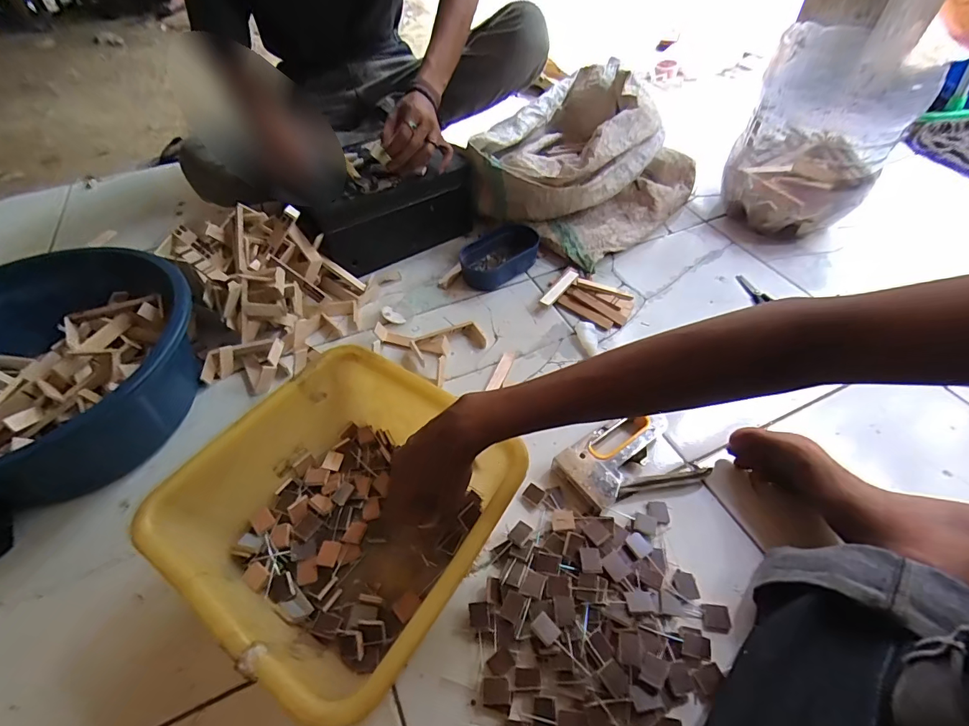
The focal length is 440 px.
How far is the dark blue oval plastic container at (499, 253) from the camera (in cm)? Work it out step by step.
Endpoints: (463, 278), (537, 233)
Physical size: about 15.3 cm
Size in the image = sqrt((537 - 463)^2 + (278 - 233)^2) = 87 px
Distance from the camera = focal length * physical size / size in the image = 440 * 15.3 / 87 = 77.4 cm
